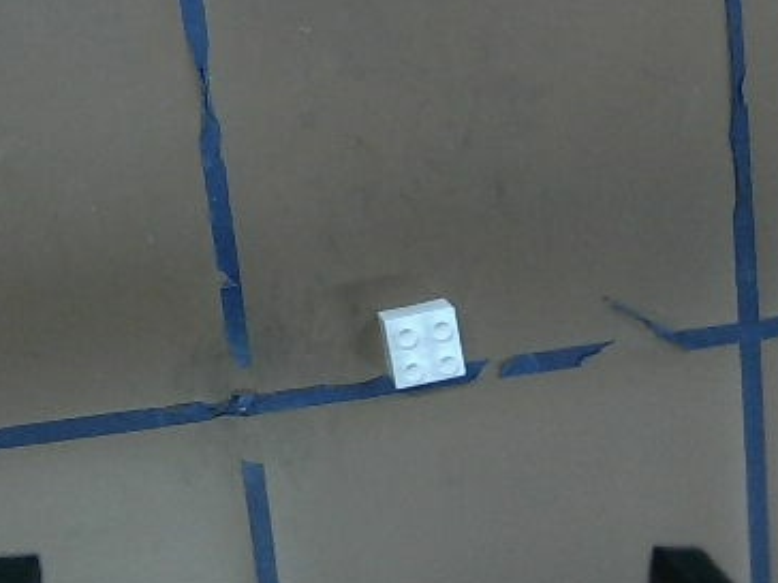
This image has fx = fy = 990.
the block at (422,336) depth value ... 43.6 centimetres
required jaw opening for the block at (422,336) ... 3.2 centimetres
